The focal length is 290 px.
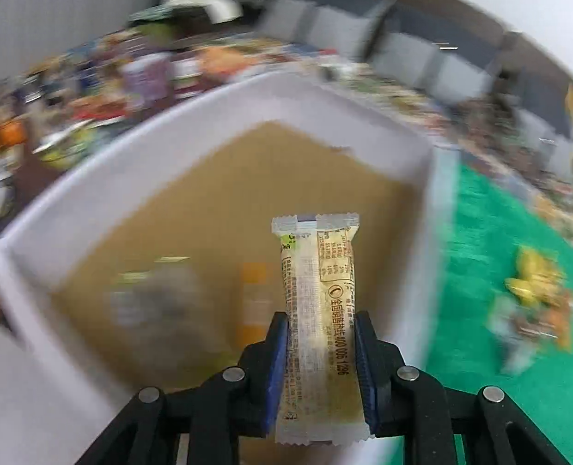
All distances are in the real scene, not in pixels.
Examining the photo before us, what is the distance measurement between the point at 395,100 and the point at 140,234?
98.3 centimetres

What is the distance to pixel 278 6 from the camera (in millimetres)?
1109

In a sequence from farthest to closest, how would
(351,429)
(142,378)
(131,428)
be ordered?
(142,378), (351,429), (131,428)

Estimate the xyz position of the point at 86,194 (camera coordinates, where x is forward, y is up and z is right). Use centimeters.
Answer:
(22.3, 3.9, -19.4)

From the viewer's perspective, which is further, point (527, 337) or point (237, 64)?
point (237, 64)

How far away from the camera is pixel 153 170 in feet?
0.969

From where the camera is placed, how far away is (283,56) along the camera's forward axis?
40.26 inches

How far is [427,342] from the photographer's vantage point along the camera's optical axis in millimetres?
266

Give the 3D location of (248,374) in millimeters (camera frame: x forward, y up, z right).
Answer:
(80, -44, -13)

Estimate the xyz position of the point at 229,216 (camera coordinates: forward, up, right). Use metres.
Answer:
(0.327, 0.019, -0.066)

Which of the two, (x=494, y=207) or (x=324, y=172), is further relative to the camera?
(x=494, y=207)

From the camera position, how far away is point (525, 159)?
0.846 metres

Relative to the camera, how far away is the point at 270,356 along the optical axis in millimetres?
90

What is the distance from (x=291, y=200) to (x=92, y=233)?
9.58 inches

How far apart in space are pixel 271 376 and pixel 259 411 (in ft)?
0.044

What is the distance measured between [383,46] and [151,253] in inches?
51.73

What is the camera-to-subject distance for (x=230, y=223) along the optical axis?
0.320 meters

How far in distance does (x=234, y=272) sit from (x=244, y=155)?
19.5 cm

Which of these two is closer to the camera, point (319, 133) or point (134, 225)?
point (134, 225)

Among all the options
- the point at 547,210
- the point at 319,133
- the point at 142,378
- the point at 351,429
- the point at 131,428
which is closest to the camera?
the point at 131,428

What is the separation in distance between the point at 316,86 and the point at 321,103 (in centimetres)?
3.0

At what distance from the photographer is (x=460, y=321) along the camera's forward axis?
0.949 ft

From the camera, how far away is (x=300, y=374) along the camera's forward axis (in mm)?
109
